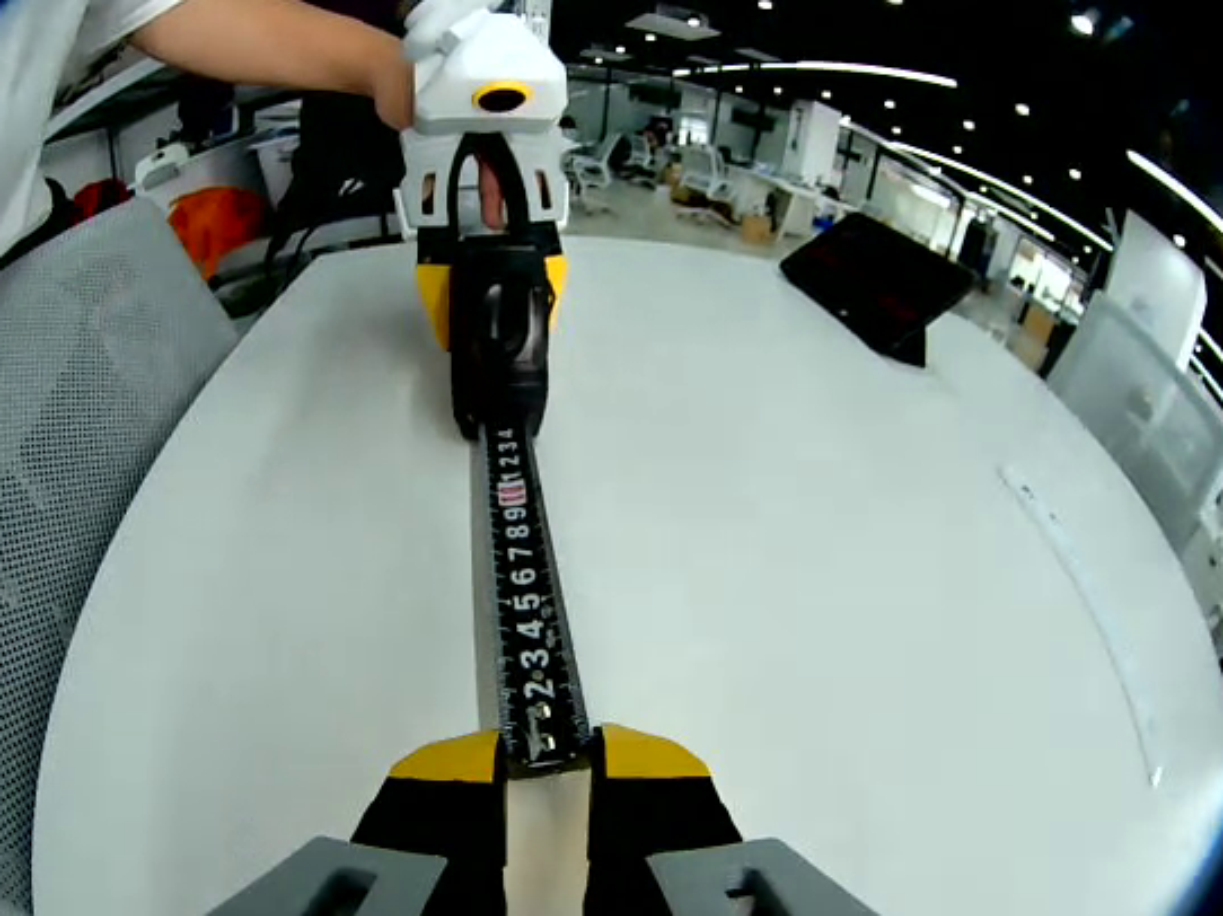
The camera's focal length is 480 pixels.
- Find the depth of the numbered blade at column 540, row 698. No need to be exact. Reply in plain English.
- Maybe 12 cm.
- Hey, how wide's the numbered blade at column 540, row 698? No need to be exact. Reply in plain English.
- Approximately 2 cm.
